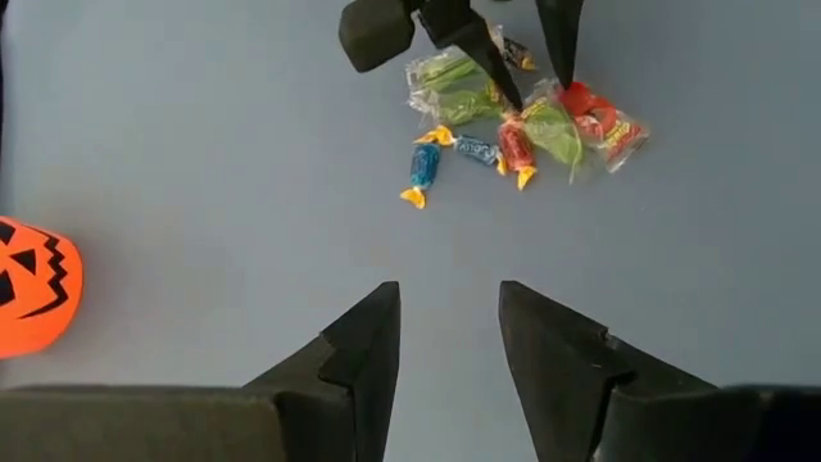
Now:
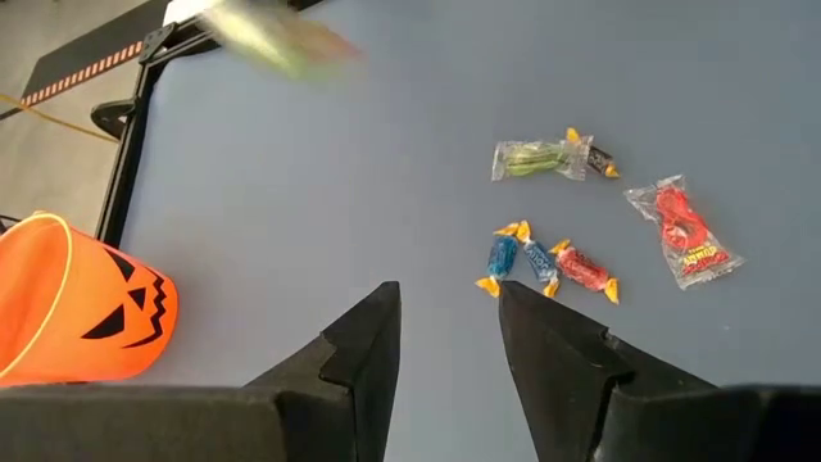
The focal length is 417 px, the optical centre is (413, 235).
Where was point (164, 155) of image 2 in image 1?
[33, 99]
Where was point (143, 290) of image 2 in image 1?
[31, 253]
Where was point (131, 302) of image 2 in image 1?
[17, 266]
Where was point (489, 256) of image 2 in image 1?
[411, 165]
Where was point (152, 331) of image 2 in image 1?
[53, 297]
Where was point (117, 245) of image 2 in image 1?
out of view
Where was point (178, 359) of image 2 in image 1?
[93, 322]
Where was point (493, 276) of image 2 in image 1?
[416, 187]
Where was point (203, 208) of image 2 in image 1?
[92, 155]
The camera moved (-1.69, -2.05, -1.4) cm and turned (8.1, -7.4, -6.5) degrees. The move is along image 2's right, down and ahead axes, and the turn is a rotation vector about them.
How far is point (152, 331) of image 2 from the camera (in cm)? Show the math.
Match in image 1: (53, 297)
Lens distortion: small
With the camera's turn undone = (53, 297) rotated by (-8.1, 7.4, 6.5) degrees = (124, 314)
Parallax in x = 124 − 152 = -28 px
Pixels from centre = 124 − 413 = -289 px
Depth = (focal length × move right − pixels from centre × move ahead) ÷ parallax = (417 × (-1.69) − (-289) × (-1.4)) ÷ (-28) = (-704.73 − 404.6) ÷ (-28) = -1109.33 ÷ (-28) = 39.6 cm
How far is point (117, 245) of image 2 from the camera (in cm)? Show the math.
Match in image 1: out of view, so can't triangulate
Depth ≈ 49.7 cm
